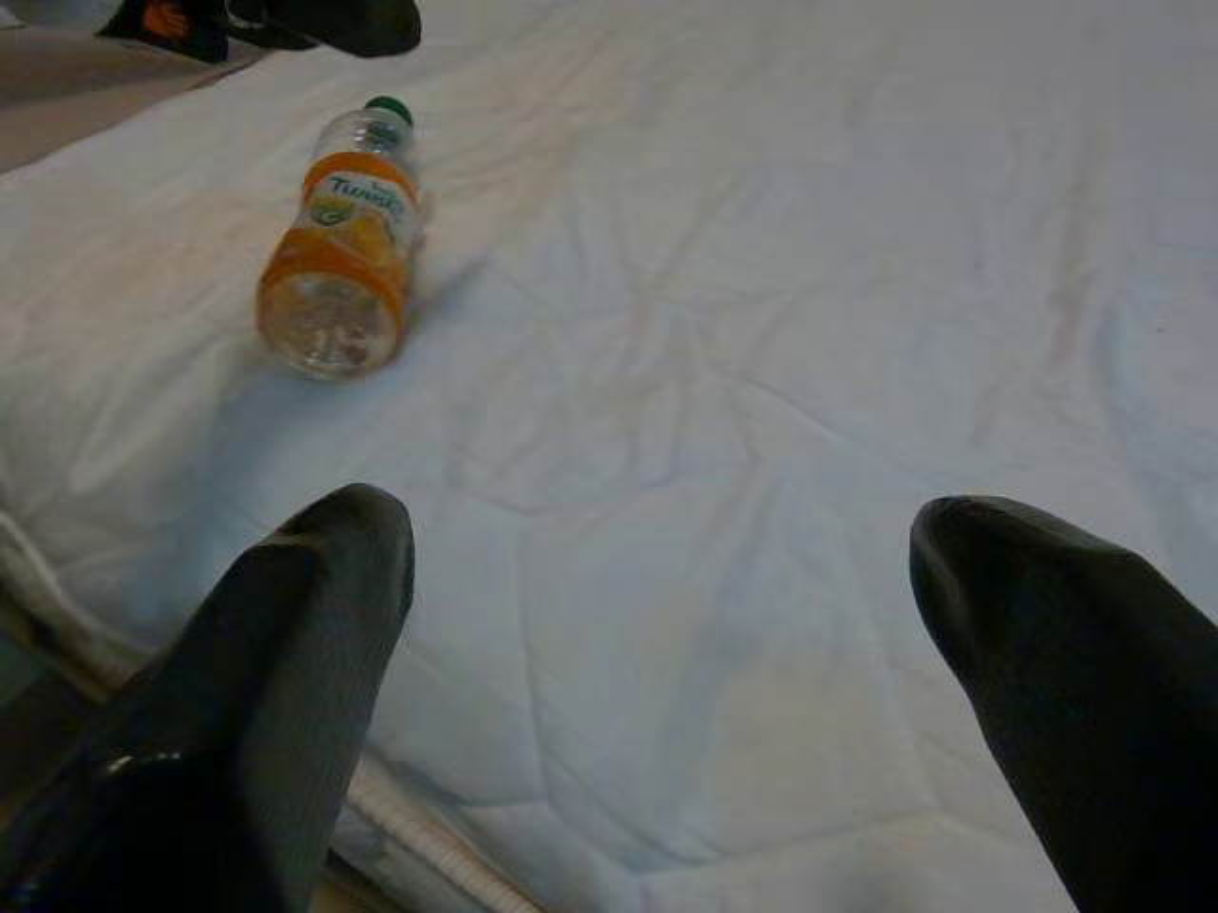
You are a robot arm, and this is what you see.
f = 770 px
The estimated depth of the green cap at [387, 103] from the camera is 17.2 inches.
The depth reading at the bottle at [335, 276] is 12.6 inches.
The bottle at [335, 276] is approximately 2.2 inches in width.
